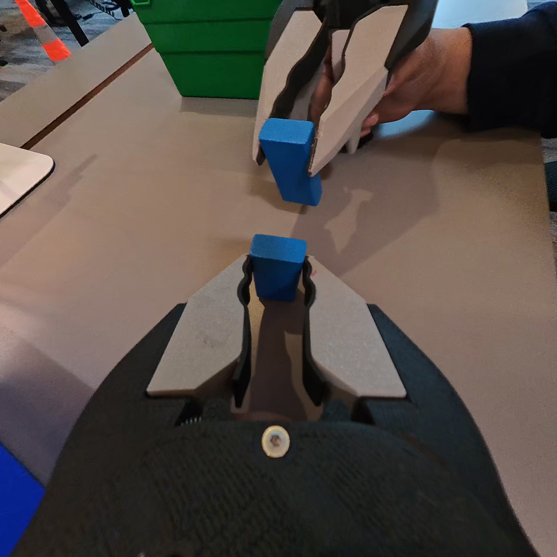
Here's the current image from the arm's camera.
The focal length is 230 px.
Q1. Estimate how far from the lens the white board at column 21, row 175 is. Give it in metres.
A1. 0.283

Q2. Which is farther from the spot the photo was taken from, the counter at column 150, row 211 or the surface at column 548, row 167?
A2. surface at column 548, row 167

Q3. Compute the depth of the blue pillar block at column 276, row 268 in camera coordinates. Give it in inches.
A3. 5.1

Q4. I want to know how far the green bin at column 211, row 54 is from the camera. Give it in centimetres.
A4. 27.5

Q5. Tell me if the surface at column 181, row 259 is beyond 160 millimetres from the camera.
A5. Yes.

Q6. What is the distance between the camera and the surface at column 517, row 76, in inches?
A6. 7.8

